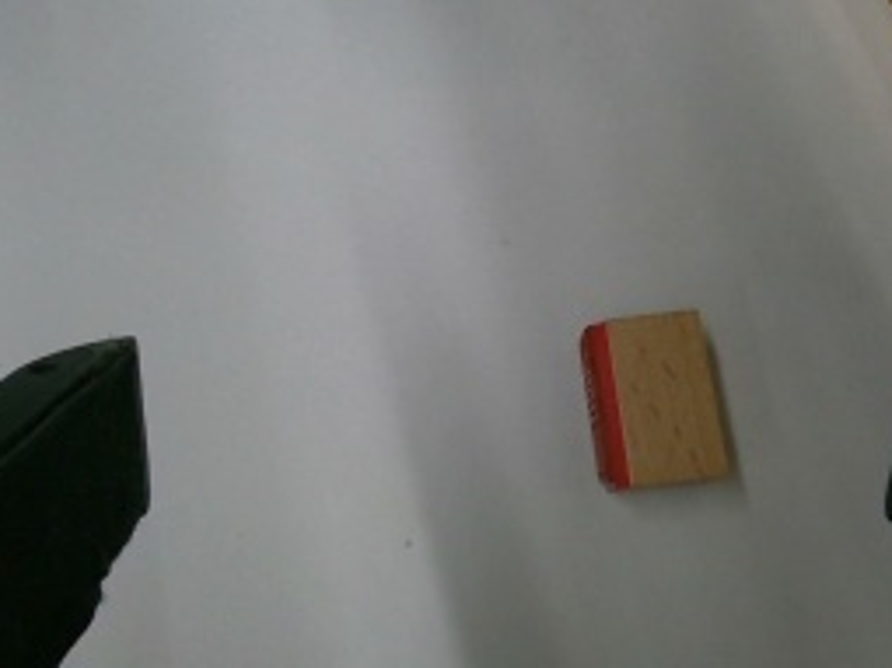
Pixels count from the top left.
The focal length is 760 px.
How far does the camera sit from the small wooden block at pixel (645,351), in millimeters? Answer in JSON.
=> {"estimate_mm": 161}
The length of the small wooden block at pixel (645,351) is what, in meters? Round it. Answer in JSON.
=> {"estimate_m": 0.04}
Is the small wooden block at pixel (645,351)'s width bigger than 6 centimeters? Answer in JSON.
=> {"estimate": false}
